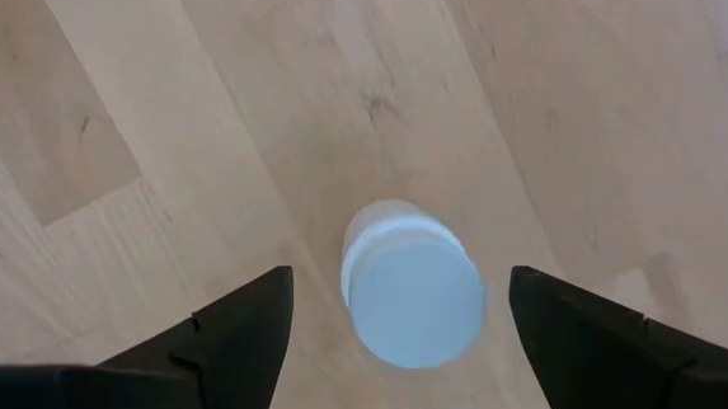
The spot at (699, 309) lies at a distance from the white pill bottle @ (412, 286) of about 0.16 m.
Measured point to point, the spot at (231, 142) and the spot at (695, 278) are 0.21 m apart.
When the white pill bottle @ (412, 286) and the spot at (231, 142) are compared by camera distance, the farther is the spot at (231, 142).
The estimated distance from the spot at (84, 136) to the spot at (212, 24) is 0.07 m.
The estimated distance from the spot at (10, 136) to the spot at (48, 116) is 0.02 m.
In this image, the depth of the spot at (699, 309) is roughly 0.18 m.
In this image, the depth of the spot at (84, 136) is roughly 0.16 m.
